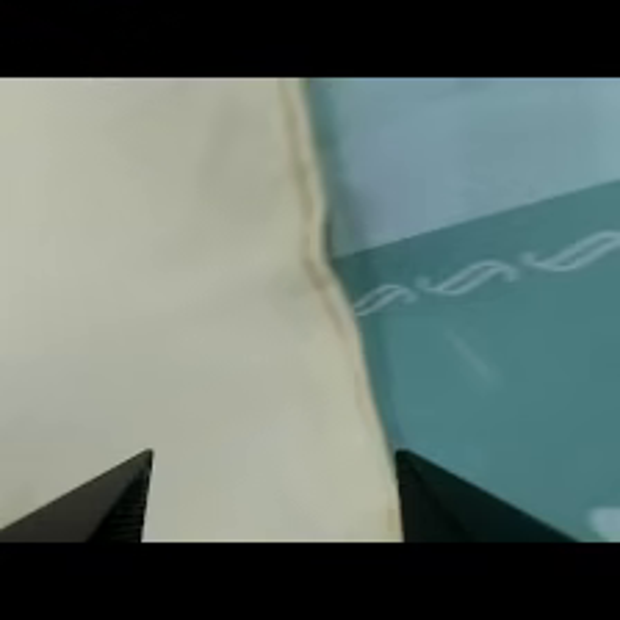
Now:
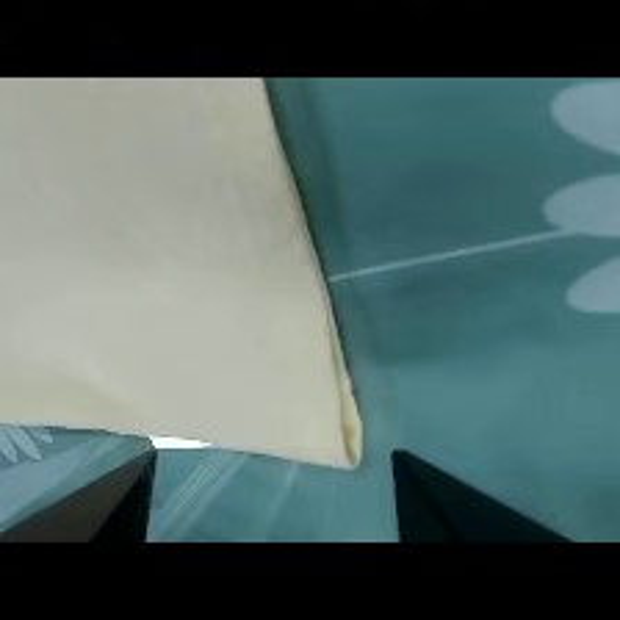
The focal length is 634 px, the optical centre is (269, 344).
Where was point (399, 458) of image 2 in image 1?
on the gripper
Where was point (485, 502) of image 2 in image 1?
on the gripper
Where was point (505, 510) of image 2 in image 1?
on the gripper
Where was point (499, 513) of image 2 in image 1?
on the gripper
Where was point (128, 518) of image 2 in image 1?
on the gripper
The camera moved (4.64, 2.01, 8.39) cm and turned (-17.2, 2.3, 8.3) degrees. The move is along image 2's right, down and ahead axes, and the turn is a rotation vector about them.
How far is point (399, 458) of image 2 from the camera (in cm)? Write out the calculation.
Same point in image 1: it moves with the camera, so can't triangulate
Estimated depth ≈ 18.9 cm
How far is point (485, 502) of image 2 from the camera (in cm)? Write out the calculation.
Same point in image 1: it moves with the camera, so can't triangulate
Estimated depth ≈ 15.3 cm
